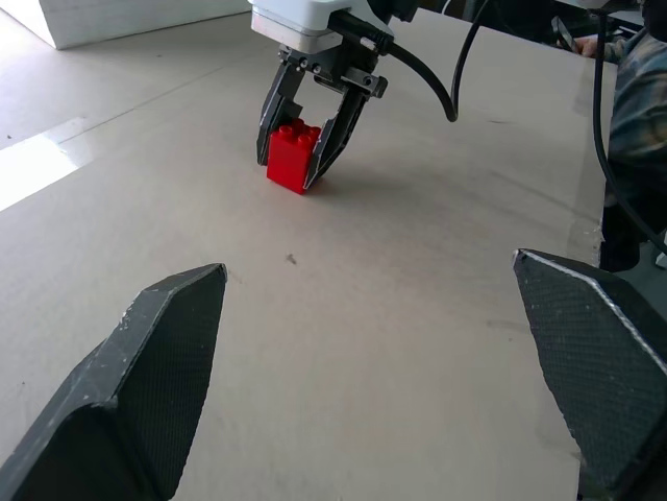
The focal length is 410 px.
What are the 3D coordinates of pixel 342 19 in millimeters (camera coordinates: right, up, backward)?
(4, 121, -213)

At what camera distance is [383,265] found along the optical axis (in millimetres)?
251

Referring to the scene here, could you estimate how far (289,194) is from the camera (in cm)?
28.7

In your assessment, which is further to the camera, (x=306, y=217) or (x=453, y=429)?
(x=306, y=217)

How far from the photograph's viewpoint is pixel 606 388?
68 millimetres

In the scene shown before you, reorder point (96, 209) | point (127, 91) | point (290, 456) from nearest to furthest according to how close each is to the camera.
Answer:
point (290, 456) < point (96, 209) < point (127, 91)

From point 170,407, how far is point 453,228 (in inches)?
9.62

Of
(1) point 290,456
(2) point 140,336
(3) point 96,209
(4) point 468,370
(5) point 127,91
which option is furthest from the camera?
(5) point 127,91

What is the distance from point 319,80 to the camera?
272 mm

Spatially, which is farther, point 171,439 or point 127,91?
point 127,91

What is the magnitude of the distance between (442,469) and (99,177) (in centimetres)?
26.9

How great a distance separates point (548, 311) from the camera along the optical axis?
86 millimetres

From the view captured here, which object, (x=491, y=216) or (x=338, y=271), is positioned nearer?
(x=338, y=271)

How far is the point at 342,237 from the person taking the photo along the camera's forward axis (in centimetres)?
26.3

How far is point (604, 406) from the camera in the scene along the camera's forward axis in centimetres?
6.8

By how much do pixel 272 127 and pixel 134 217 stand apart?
0.110 meters

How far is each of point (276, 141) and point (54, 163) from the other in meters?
0.154

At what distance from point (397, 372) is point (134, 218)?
0.181 m

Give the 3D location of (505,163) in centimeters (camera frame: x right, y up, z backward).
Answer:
(14.8, 7.6, -35.2)

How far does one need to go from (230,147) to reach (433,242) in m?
0.170

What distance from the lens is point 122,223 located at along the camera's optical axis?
248mm

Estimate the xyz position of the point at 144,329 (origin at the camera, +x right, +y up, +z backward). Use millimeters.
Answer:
(-30, -12, -66)

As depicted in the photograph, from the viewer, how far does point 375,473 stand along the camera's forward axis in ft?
0.546
